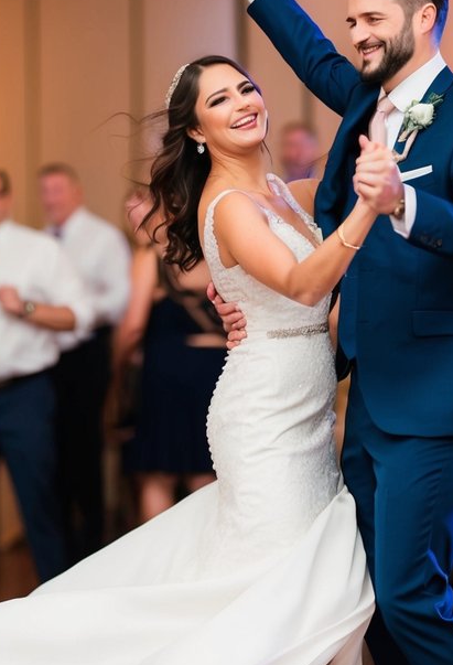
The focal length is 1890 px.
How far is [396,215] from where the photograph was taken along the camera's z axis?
2.97 m

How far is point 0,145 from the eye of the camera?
419 inches

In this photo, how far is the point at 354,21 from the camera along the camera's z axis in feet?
10.8

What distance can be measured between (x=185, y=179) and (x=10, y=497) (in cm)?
680

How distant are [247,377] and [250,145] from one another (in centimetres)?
43

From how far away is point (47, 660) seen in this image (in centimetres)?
329

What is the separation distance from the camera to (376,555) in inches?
128

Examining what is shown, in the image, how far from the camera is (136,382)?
318 inches

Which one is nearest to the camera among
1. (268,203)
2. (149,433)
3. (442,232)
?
(442,232)

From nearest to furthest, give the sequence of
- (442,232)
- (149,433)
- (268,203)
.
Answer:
(442,232)
(268,203)
(149,433)

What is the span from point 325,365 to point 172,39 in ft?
22.9

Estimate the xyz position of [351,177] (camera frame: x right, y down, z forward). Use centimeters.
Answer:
(22, -28, 339)

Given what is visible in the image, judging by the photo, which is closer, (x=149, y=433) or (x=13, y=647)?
(x=13, y=647)

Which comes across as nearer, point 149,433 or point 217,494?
point 217,494

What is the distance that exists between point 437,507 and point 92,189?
7.42m

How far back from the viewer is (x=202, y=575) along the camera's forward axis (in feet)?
11.2

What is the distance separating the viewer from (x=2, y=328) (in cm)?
679

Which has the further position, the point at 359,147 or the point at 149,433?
the point at 149,433

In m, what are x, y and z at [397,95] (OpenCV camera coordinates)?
(0.30, -0.42, 3.31)

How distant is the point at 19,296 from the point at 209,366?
74 centimetres

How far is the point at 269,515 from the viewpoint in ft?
11.0

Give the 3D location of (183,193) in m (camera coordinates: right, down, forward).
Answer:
(-0.08, -0.27, 3.60)

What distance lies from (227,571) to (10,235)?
149 inches
